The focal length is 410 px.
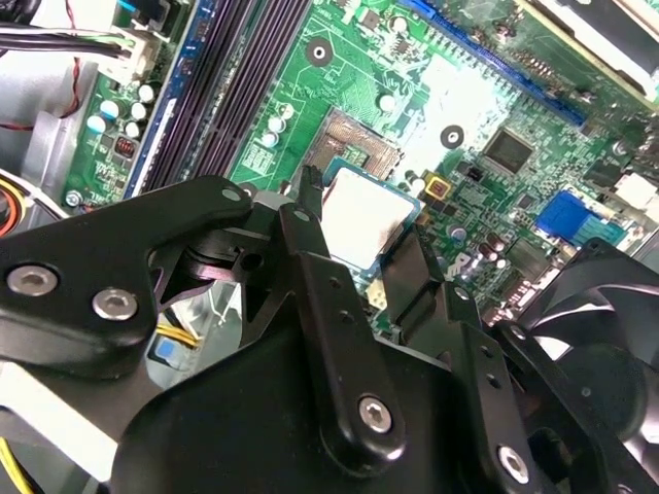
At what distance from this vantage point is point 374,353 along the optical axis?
0.076m

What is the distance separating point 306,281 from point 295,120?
0.413ft

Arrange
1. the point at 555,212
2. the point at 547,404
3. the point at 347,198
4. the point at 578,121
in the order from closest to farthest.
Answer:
the point at 547,404
the point at 347,198
the point at 578,121
the point at 555,212

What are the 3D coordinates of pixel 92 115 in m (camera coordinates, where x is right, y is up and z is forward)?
(-0.108, 0.059, 0.184)

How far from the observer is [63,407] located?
5.9cm

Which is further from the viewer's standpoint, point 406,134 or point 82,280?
point 406,134

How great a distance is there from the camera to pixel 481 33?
154 millimetres

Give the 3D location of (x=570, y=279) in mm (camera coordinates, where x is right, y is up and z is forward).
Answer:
(103, -15, 171)

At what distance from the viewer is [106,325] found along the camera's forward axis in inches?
2.48

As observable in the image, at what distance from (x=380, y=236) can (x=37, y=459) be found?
0.638 feet

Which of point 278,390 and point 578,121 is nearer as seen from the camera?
point 278,390

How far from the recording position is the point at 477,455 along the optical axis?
0.070m

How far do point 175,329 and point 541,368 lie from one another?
0.579ft

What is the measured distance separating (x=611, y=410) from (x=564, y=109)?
128mm

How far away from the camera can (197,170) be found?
197 mm

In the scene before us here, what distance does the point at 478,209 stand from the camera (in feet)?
0.709

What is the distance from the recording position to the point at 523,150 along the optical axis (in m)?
0.202

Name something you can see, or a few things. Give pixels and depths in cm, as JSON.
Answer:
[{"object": "cpu", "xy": [362, 211], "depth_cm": 15.5}]
